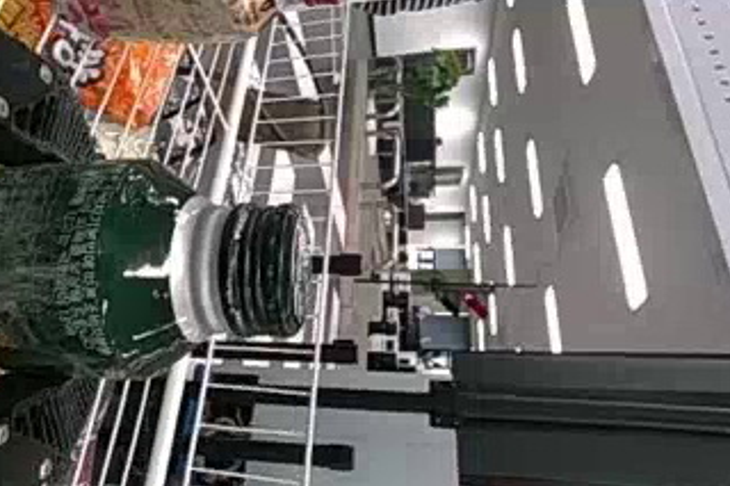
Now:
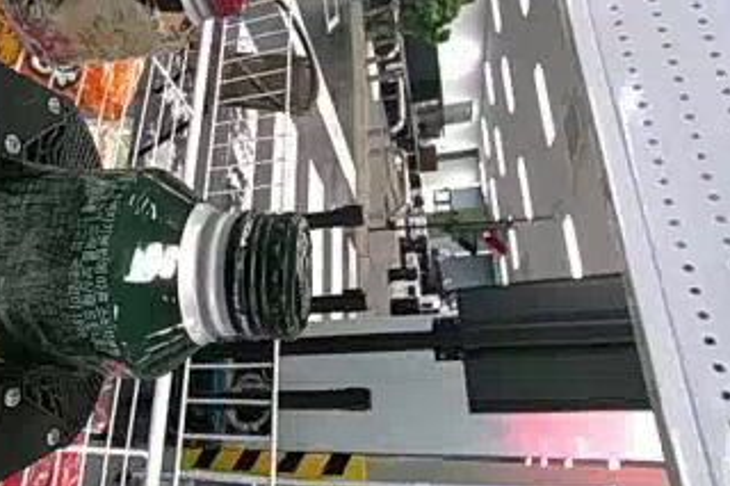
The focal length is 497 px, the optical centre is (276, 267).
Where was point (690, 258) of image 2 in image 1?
out of view
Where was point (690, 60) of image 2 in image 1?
out of view
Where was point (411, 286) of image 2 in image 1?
[390, 341]
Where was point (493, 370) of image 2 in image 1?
[489, 443]
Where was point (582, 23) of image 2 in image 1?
[681, 80]
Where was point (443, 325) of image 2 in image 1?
[440, 387]
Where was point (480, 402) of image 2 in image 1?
[471, 476]
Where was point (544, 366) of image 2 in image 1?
[542, 443]
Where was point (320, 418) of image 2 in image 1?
[293, 472]
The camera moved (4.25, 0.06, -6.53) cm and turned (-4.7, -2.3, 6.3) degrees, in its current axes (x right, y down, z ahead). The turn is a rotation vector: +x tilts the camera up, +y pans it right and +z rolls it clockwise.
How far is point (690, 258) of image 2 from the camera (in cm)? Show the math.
Same point in image 1: out of view, so can't triangulate
Depth by eye ≈ 31.4 cm
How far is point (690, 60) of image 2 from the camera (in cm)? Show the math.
Same point in image 1: out of view, so can't triangulate
Depth by eye ≈ 35.9 cm
